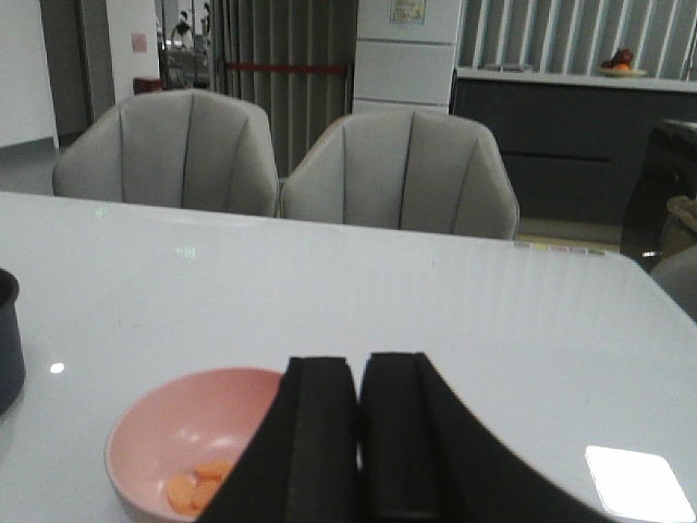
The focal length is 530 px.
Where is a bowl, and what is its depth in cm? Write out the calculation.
Location: (199, 418)
Edge pixels: (140, 399), (221, 458)
Size in the image = sqrt((221 - 140)**2 + (458 - 399)**2) = 100 px
Real size ~ 7.1 cm
Depth = focal length * real size / size in the image = 530 * 7.1 / 100 = 37.6 cm
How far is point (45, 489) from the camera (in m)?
0.347
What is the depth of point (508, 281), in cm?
71.7
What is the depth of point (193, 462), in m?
0.365
